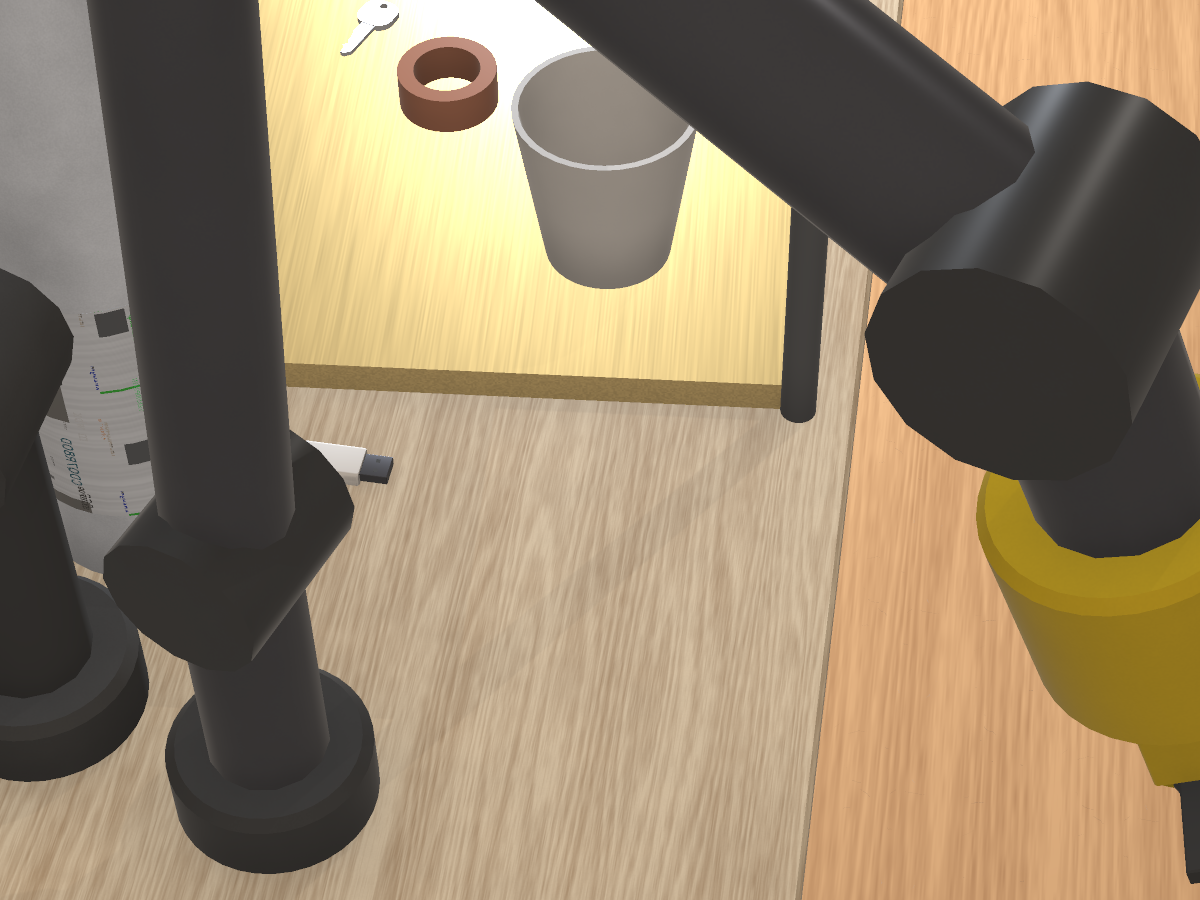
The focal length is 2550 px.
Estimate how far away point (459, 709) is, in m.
1.01
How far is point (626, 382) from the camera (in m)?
1.10
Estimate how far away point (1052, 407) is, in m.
0.54
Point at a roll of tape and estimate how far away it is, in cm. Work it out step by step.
Pixel: (449, 103)
Endpoints: (398, 87), (497, 81)
Span in pixels = √((497 - 398)² + (87 - 81)²) = 99 px
Real span ≈ 4.7 cm
Depth = focal length × real span / span in pixels = 2550 × 4.7 / 99 = 121.1 cm
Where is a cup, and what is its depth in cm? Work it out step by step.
Pixel: (596, 203)
Endpoints: (529, 186), (693, 144)
Span in pixels = √((693 - 529)² + (186 - 144)²) = 169 px
Real span ≈ 7.4 cm
Depth = focal length × real span / span in pixels = 2550 × 7.4 / 169 = 111.7 cm
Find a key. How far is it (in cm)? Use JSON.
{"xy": [370, 22], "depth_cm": 126.1}
